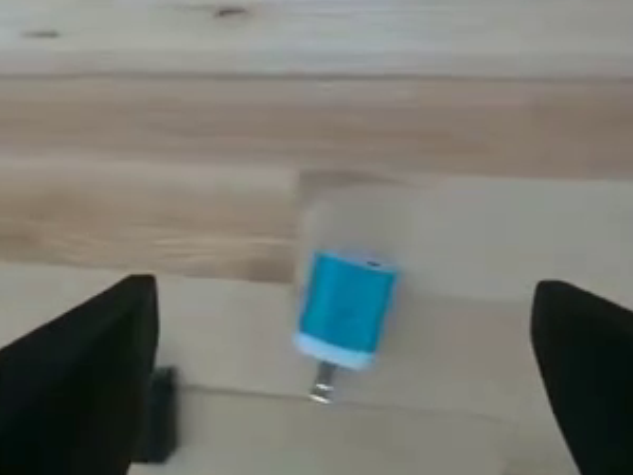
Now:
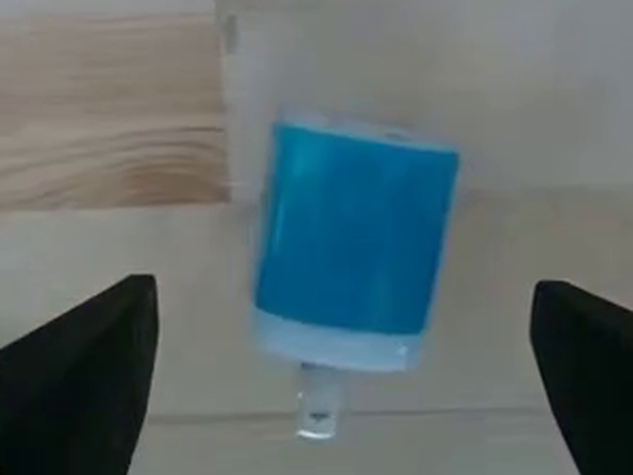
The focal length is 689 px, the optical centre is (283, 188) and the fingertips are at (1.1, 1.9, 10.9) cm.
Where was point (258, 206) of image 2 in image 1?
[306, 288]
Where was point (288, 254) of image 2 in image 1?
[317, 309]
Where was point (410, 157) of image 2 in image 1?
[370, 274]
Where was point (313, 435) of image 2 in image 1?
[322, 400]
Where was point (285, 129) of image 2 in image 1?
[320, 256]
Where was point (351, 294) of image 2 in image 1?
[339, 326]
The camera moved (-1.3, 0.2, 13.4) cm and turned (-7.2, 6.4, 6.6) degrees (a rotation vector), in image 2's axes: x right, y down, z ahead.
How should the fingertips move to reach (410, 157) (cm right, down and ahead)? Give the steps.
Same point in image 1: (370, 274)
Lens distortion: small
Without the rotation = (370, 274) rotated by (7.2, -6.4, -6.6) degrees = (297, 181)
Parallax in x = 297 − 410 = -113 px
Pixels from centre = 297 − 283 = 14 px
Depth = (focal length × move right − pixels from centre × move ahead) / parallax = (689 × (-1.3) − 14 × 13.4) / (-113) = (-895.7 − 187.6) / (-113) = -1083.3 / (-113) = 9.6 cm
Right of the camera = (x − centre x) × depth / focal length = (410 − 283) × 9.6 / 689 = 1.8 cm
Down from the camera = (y − centre y) × depth / focal length = (157 − 188) × 9.6 / 689 = -0.4 cm
Offset = (right, down, depth) − fingertips = (1.8, -0.4, 9.6) − (1.1, 1.9, 10.9) = (0.7, -2.3, -1.3) cm
Is that point where the fingertips would close? no
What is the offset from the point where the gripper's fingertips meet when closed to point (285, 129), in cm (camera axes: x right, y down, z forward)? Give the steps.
Same point in image 1: (320, 256)
Lens distortion: small
Without the rotation = (320, 256) rotated by (7.2, -6.4, -6.6) degrees = (246, 169)
Parallax in y = 169 − 129 = 40 px
Pixels from centre = 169 − 188 = -19 px
Depth = (focal length × move down − pixels from centre × move ahead) / parallax = (689 × 0.2 − (-19) × 13.4) / 40 = (137.8 − (-254.6)) / 40 = 392.4 / 40 = 9.8 cm
Right of the camera = (x − centre x) × depth / focal length = (285 − 283) × 9.8 / 689 = 0.0 cm
Down from the camera = (y − centre y) × depth / focal length = (129 − 188) × 9.8 / 689 = -0.8 cm
Offset = (right, down, depth) − fingertips = (0.0, -0.8, 9.8) − (1.1, 1.9, 10.9) = (-1.1, -2.7, -1.1) cm
Is that point where the fingertips would close? no
